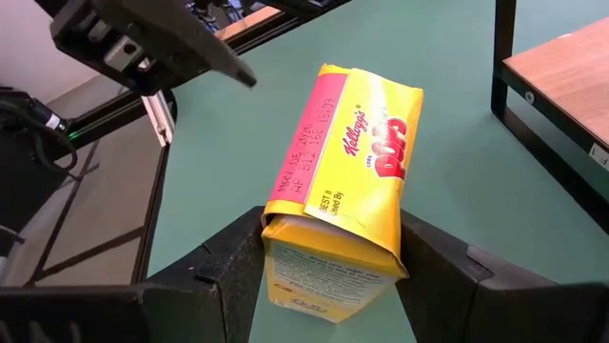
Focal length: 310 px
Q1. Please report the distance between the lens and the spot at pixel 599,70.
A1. 0.159 metres

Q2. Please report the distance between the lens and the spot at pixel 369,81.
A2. 0.099 metres

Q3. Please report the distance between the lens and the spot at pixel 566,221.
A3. 0.163 metres

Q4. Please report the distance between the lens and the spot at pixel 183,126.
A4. 0.359 metres

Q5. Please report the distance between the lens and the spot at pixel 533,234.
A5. 0.165 metres

